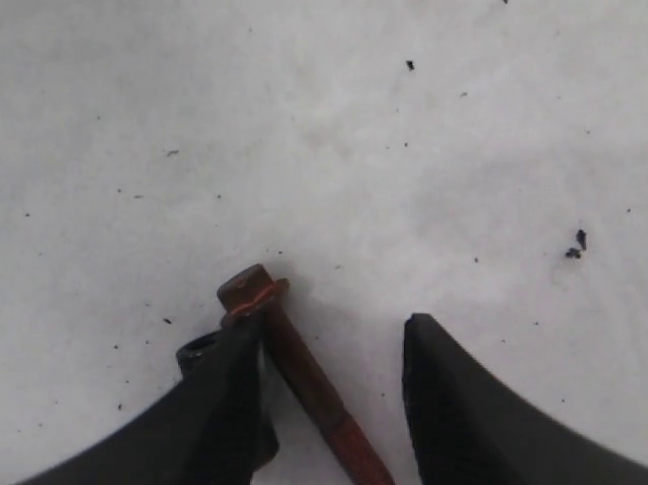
Can you tell how far the spot at column 238, row 91 is from the camera? 13.6 cm
From the viewpoint of this shot, is the spot at column 363, row 295 under 8.5 cm away? Yes or no? no
Looking at this photo, what's the depth of the copper bolt at column 293, row 370? 13.3 cm
Please report the distance between the lens and the spot at column 338, row 204. 13.9 cm
What's the depth of the spot at column 421, row 286 in this frame? 14.1 cm
Depth reading at the spot at column 247, row 62? 13.5 cm
I'd like the distance from the camera to the spot at column 574, row 28. 13.4 cm
